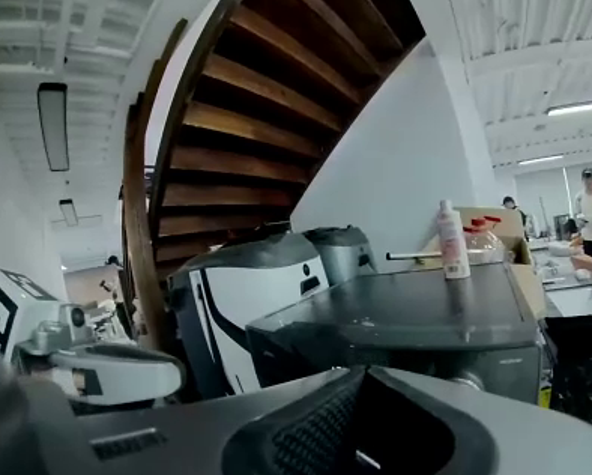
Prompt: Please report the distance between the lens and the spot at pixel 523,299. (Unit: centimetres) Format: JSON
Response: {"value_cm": 24.0}

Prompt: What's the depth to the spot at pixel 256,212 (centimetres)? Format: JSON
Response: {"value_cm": 224.5}

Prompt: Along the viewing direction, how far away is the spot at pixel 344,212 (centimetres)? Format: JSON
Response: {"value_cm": 192.4}

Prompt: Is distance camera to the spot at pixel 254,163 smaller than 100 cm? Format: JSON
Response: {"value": false}

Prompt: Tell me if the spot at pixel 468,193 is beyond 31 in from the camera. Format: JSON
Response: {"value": true}

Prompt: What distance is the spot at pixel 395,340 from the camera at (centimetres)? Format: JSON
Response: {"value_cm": 27.7}

